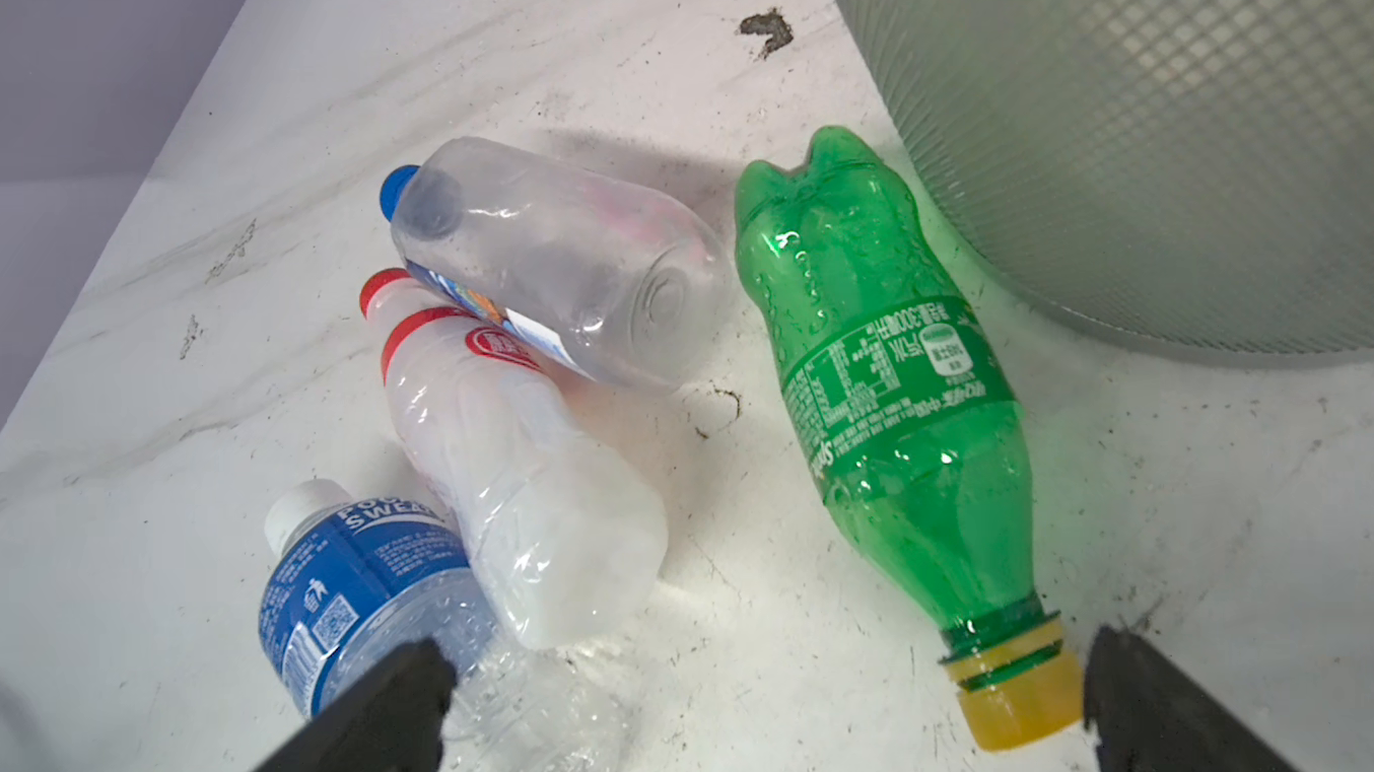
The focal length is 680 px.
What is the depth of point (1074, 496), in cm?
20.1
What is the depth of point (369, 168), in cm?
41.2
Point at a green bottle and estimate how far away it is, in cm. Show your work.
Location: (895, 409)
Edge pixels: (817, 488), (1013, 395)
Apparent size = sqrt((1013 - 817)^2 + (488 - 395)^2) = 217 px
True size: about 5.5 cm
Depth = focal length * true size / apparent size = 680 * 5.5 / 217 = 17.2 cm
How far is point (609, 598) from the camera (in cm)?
20.1
